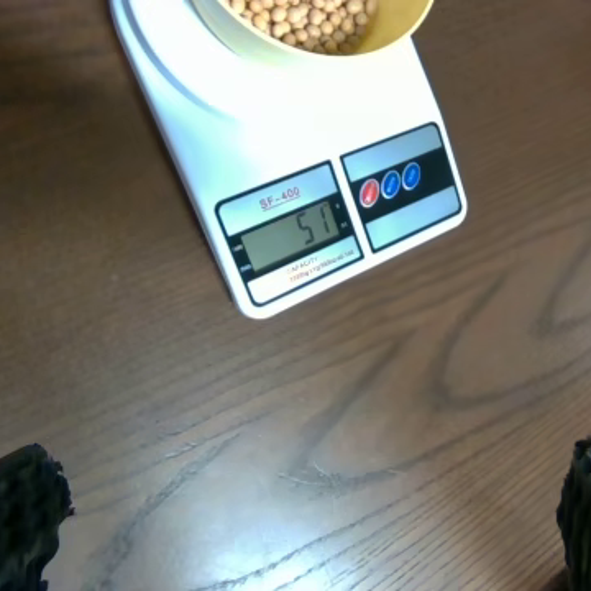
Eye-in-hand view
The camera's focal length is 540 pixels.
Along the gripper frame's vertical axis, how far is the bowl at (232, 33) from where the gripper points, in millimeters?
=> Up by 73 mm.
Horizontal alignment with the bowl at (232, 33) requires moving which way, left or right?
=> Left.
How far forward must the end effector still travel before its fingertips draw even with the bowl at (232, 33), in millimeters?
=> 172 mm.
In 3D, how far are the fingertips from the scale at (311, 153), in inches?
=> 8.2 in.
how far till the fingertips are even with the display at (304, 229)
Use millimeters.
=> 192 mm.
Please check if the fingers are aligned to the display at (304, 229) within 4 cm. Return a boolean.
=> True
